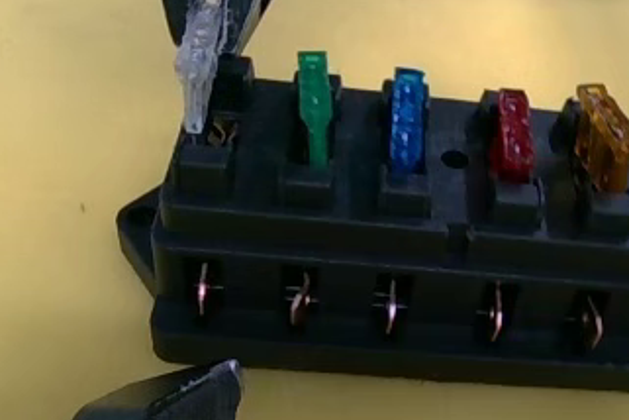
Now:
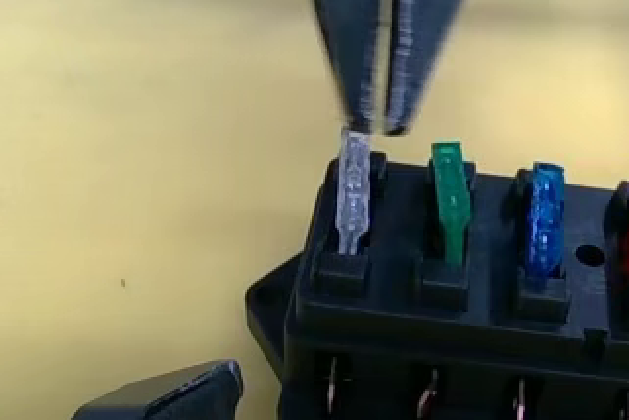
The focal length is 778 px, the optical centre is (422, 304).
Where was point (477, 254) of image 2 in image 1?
[340, 161]
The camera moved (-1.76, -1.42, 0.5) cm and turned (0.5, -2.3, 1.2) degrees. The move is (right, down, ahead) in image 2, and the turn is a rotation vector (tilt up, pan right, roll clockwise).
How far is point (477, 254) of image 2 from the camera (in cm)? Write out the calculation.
Same point in image 1: (340, 161)
Lens distortion: small
Without the rotation = (340, 161) rotated by (-0.5, 2.3, -1.2) degrees = (369, 170)
Parallax in x = 369 − 477 = -108 px
Pixels from centre = 369 − 422 = -53 px
Depth = (focal length × move right − pixels from centre × move ahead) / parallax = (778 × (-1.76) − (-53) × 0.5) / (-108) = (-1369.28 − (-26.5)) / (-108) = -1342.78 / (-108) = 12.4 cm
